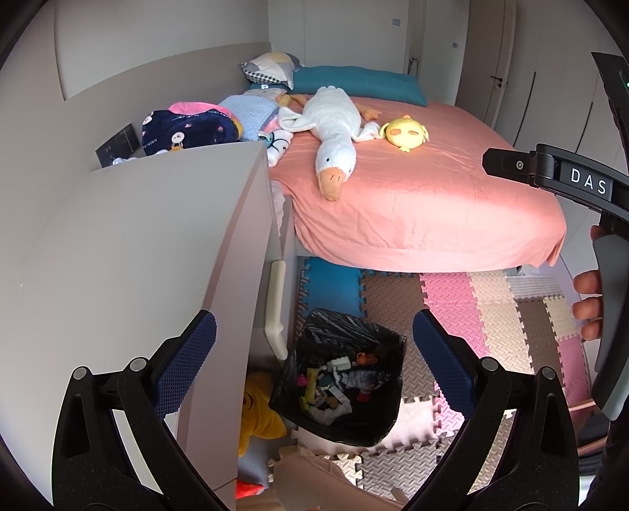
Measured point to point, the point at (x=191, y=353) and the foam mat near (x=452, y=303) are 114.1 cm apart.
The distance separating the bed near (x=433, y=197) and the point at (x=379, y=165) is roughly 23.5 cm.
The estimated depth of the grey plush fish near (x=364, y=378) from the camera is 72.2 cm.
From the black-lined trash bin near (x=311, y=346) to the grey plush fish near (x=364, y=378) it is 21.3 cm.
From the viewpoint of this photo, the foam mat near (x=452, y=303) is 97.6 cm away.
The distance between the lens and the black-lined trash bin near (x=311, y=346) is 76.7 cm.
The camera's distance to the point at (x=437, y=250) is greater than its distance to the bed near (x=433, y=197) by 14.8 cm.
